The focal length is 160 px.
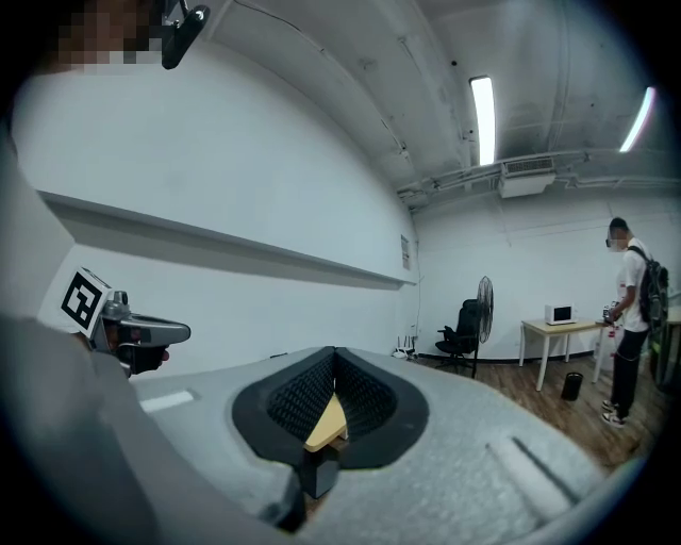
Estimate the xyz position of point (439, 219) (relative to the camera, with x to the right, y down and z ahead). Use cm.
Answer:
(202.3, -100.0, 281.8)

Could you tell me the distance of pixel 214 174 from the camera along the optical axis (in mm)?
599

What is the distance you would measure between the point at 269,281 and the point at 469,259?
3.11 meters

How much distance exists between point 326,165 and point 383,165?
1342 mm

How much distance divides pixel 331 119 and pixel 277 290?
1.85 meters

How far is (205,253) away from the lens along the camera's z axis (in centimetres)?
70.4

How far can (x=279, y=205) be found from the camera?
87.6cm

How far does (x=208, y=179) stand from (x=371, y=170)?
193.7 centimetres

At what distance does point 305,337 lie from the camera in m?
1.12

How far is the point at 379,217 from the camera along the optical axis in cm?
187.7

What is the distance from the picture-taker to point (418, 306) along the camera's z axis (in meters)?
2.87

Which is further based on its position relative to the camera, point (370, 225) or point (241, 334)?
point (370, 225)

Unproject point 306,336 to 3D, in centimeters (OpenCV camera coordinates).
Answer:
(-23.1, 49.5, 112.9)

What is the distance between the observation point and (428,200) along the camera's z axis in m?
2.83

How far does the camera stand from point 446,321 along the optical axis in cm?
250.8

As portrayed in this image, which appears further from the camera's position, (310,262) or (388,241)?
(388,241)

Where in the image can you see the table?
[327, 420]

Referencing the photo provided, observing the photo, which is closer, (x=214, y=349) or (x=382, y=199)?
(x=214, y=349)
